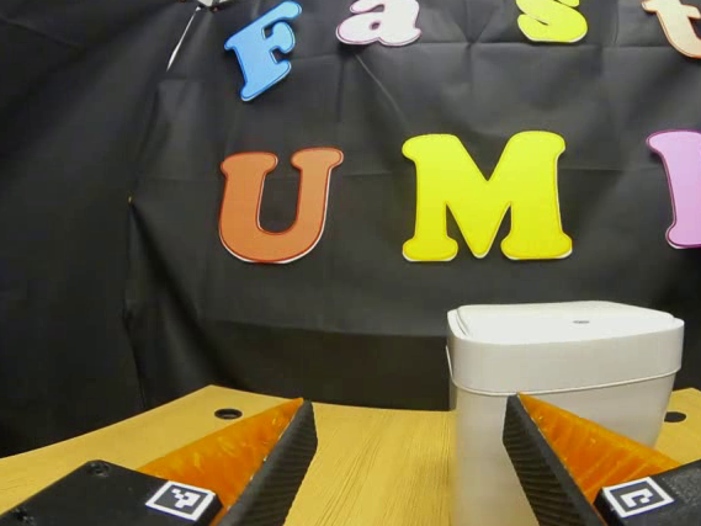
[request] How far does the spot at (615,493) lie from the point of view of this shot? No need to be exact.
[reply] Roughly 6 cm.
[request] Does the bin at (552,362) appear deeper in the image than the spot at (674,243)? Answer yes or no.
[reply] No
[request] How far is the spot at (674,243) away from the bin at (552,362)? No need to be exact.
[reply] It comes to 64 cm.
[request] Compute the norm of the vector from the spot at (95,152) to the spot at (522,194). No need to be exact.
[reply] They're about 99 cm apart.
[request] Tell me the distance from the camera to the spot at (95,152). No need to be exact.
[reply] Close to 78 cm.
